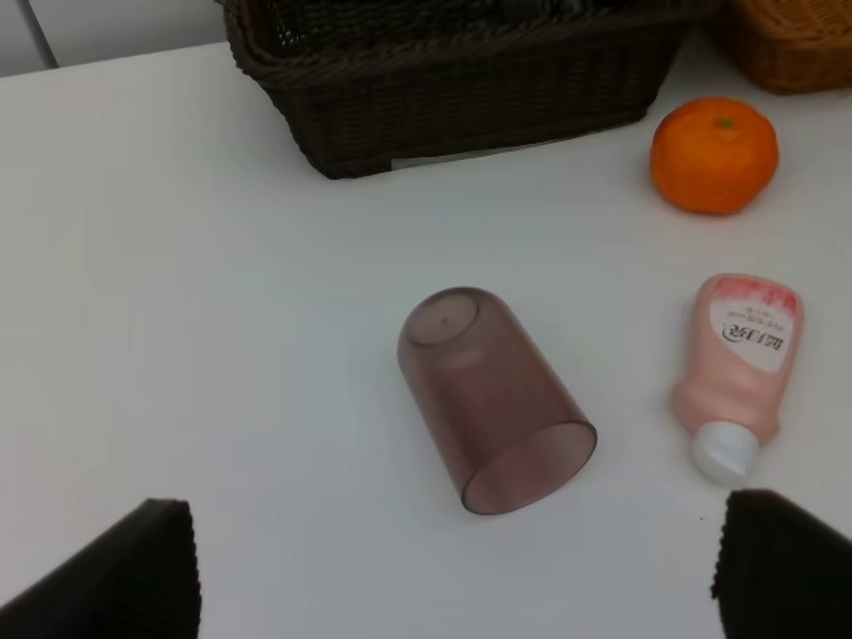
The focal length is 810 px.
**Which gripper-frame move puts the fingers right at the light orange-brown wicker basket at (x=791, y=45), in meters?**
0.206 metres right, 0.039 metres up, 0.393 metres forward

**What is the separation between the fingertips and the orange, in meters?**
approximately 0.369 metres

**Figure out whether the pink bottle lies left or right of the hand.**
right

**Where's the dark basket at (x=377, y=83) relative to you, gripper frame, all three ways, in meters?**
0.032 metres left, 0.024 metres up, 0.351 metres forward

